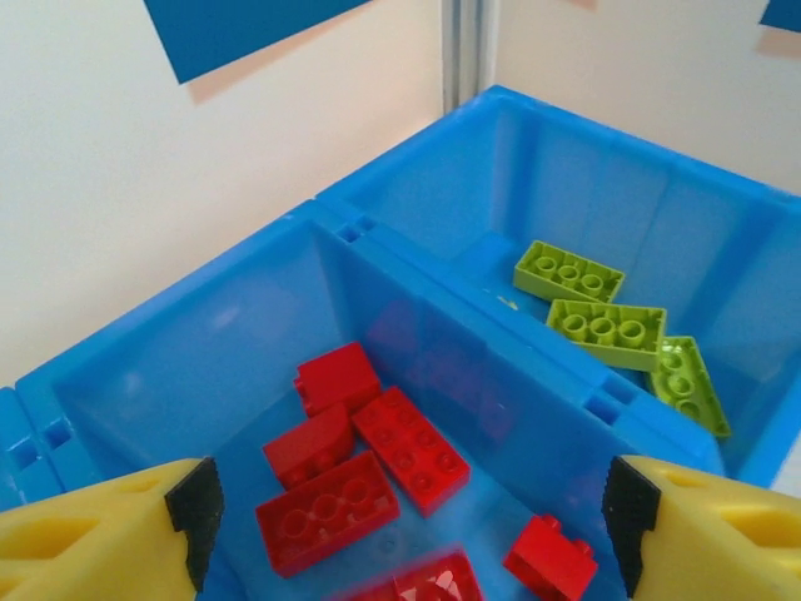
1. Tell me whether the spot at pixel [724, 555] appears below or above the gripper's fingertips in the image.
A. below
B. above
A
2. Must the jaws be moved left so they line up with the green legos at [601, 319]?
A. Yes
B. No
B
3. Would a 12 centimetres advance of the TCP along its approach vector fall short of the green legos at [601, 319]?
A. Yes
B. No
A
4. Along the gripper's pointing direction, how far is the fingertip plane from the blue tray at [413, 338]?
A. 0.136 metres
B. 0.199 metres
A
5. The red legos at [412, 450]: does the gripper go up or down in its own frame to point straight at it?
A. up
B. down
B
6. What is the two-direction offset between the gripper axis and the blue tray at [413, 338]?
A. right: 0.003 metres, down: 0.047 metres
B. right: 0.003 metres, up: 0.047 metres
A
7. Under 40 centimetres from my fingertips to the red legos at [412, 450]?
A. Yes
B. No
A
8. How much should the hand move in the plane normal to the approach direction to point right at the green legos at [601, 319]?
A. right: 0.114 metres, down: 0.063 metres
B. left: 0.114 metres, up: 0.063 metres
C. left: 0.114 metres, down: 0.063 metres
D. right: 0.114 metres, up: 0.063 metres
A
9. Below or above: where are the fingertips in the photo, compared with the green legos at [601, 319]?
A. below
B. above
A
